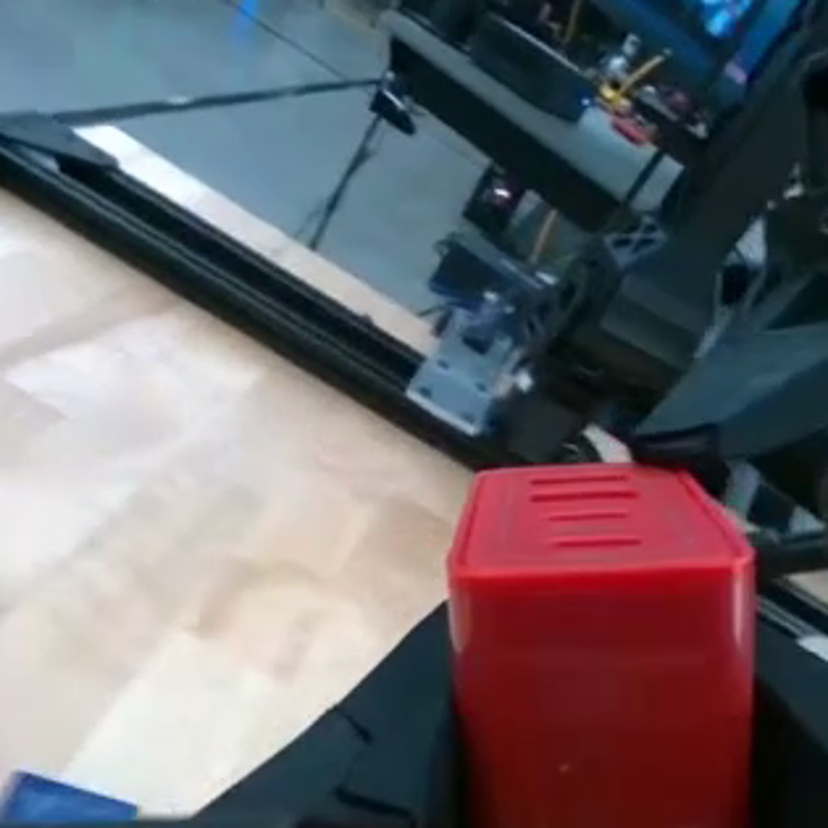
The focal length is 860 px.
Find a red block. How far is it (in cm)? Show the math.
Location: (603, 603)
Edges: (458, 705), (750, 705)
Apparent span = 750 − 458 = 292 px
Real span ≈ 2.6 cm
Distance from the camera = focal length × real span / apparent span = 860 × 2.6 / 292 = 7.7 cm
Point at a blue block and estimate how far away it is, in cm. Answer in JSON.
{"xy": [40, 800], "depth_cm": 22.8}
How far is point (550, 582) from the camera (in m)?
0.074
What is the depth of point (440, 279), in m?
3.326
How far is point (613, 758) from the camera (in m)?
0.076
